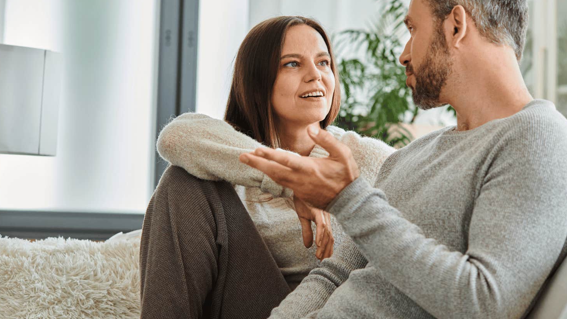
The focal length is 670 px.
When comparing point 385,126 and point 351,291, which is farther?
point 385,126

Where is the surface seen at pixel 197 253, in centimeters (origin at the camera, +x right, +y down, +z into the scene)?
(-19, 20, 146)

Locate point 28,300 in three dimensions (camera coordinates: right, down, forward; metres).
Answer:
(-0.64, 0.35, 1.70)

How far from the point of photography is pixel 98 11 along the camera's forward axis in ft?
10.5

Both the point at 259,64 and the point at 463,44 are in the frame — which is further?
the point at 259,64

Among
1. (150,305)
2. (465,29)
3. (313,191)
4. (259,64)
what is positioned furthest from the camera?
(259,64)

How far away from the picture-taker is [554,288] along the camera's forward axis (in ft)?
3.10

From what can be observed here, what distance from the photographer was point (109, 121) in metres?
3.18

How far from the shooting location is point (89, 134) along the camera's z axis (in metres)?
3.16

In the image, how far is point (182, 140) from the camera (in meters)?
1.57

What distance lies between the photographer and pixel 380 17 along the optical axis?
3.29 meters

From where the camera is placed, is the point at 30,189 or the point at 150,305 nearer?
the point at 150,305

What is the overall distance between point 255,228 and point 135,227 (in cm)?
176

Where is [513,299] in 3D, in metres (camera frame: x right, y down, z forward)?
(0.31, 0.19, 0.89)

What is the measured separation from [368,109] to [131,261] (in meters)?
1.61

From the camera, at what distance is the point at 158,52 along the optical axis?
3.24 m

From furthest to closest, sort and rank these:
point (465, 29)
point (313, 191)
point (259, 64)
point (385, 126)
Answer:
point (385, 126)
point (259, 64)
point (465, 29)
point (313, 191)

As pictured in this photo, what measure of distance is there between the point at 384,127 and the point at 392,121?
0.20 feet

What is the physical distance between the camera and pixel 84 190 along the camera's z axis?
3149 mm

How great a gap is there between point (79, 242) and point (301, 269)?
27.5 inches

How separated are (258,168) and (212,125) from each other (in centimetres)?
64

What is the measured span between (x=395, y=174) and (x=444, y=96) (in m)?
0.17

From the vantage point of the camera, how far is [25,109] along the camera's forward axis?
93.0 inches
